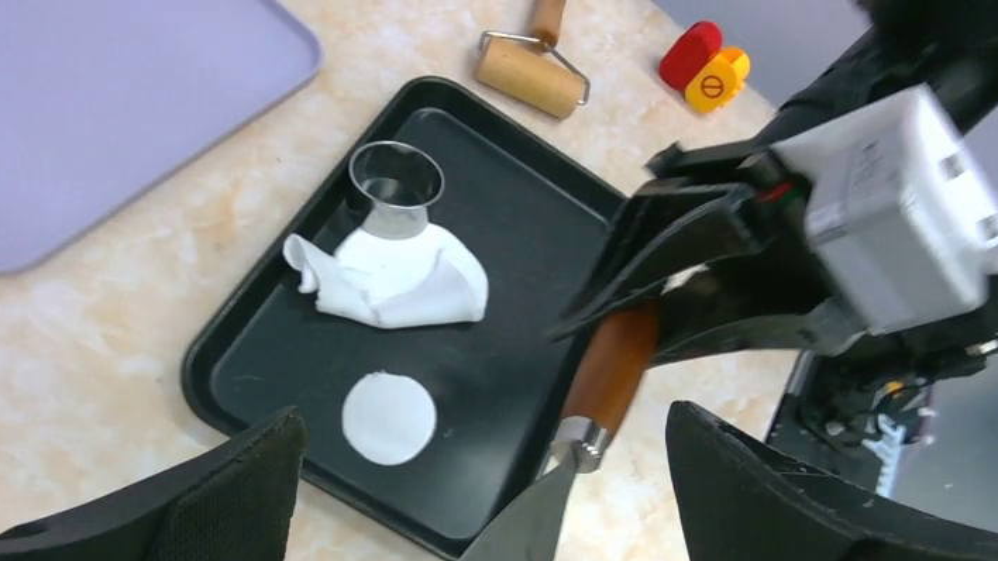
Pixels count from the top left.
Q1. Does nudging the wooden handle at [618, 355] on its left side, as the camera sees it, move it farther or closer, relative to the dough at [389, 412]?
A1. farther

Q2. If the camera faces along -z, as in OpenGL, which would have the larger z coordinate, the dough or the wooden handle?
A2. the wooden handle

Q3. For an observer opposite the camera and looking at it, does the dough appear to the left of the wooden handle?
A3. no

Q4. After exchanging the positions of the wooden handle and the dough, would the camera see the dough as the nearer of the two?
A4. yes

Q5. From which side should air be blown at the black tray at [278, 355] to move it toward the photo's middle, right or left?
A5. left

